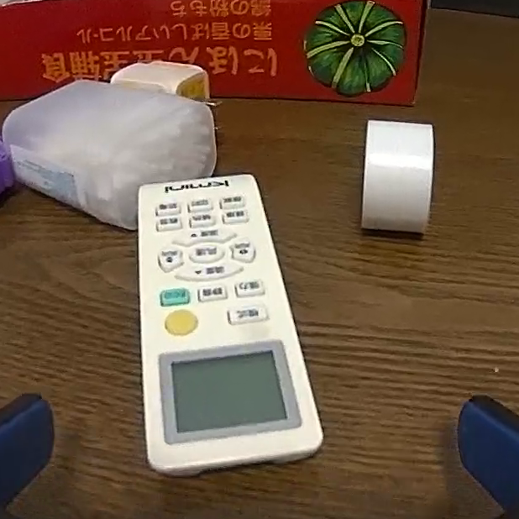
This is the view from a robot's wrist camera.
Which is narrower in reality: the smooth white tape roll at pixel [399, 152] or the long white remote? the smooth white tape roll
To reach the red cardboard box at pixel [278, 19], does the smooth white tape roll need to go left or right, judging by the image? left
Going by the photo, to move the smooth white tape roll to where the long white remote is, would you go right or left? left
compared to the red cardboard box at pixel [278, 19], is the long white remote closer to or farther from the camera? closer
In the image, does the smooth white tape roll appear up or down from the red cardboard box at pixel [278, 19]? down
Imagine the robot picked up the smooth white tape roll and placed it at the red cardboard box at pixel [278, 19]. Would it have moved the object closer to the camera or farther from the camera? farther
